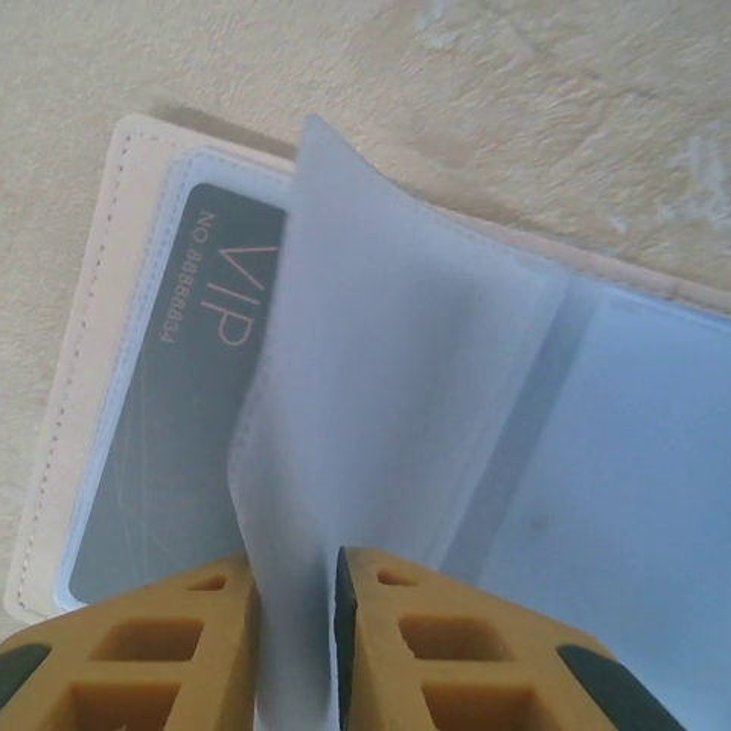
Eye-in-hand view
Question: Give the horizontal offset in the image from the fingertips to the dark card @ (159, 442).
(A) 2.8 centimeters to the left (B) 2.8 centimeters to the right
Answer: (A)

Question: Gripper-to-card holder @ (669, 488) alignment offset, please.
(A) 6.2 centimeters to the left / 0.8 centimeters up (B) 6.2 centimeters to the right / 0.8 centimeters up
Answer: (B)

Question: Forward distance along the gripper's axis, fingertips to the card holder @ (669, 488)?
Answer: 1.3 centimeters

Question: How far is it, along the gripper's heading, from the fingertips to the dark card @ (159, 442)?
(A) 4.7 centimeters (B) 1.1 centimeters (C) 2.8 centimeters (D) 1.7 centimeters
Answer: (C)

